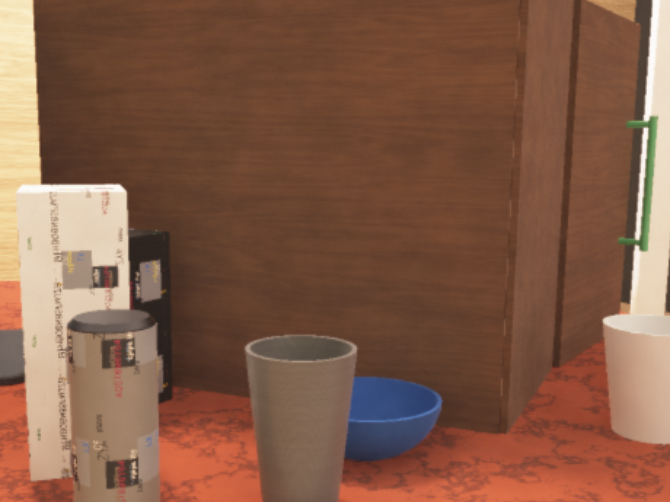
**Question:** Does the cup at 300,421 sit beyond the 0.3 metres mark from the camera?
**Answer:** yes

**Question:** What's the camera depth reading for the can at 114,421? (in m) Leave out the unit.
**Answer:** 0.500

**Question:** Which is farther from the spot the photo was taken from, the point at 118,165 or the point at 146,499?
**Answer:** point at 118,165

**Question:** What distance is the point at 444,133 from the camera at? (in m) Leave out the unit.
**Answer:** 0.699

